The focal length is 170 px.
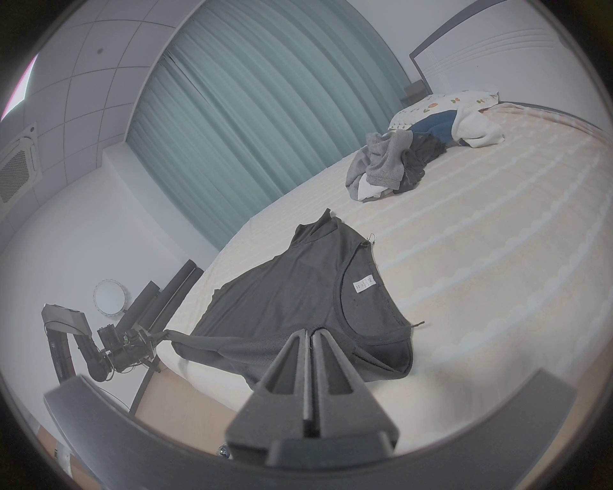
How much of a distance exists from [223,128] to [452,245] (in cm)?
203.9

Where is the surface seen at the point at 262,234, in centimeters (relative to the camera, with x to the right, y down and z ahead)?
(-22.2, -5.3, 83.1)

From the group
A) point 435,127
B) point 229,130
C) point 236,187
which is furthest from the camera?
point 236,187

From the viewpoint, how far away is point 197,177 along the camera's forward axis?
1.805 m

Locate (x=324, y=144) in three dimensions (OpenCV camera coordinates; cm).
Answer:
(18.0, -95.6, 142.7)

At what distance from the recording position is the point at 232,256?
0.895 metres

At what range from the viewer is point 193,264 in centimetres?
223.6

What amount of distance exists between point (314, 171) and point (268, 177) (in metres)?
0.513

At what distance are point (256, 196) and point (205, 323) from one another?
65.27 inches

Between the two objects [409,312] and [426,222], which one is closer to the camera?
[409,312]

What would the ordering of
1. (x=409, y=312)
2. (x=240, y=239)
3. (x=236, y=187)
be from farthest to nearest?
(x=236, y=187)
(x=240, y=239)
(x=409, y=312)

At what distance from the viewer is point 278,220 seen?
858 millimetres

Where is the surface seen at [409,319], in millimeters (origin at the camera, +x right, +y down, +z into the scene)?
(120, 86, 163)

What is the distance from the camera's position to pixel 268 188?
179.7cm

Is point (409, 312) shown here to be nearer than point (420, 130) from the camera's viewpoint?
Yes

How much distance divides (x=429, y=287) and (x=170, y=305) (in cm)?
255.9

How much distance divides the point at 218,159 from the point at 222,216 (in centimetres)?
80.2

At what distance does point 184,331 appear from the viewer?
54.0cm

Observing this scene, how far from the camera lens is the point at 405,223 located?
0.914 ft

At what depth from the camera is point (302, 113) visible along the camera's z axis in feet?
4.158

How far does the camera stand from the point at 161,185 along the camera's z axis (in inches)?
76.10

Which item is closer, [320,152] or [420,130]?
[420,130]

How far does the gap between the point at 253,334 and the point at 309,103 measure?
1.713m
